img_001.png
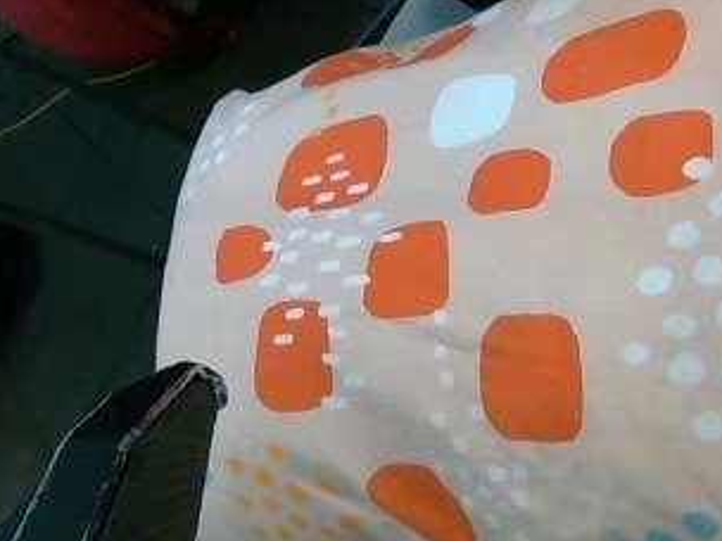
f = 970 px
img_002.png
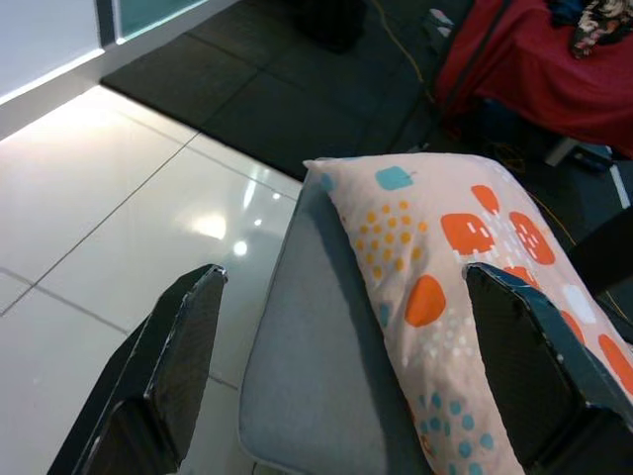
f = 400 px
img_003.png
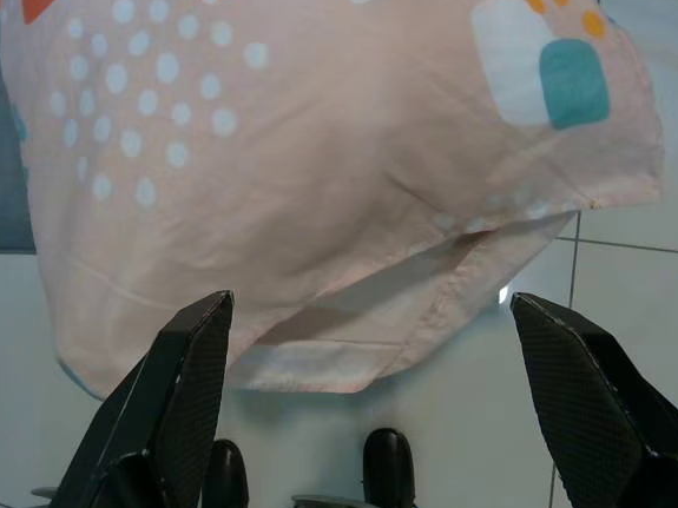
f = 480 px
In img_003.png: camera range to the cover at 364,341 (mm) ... 404
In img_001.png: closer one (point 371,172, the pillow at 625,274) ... pillow at 625,274
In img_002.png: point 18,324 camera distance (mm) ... 839
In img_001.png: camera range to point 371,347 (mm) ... 550
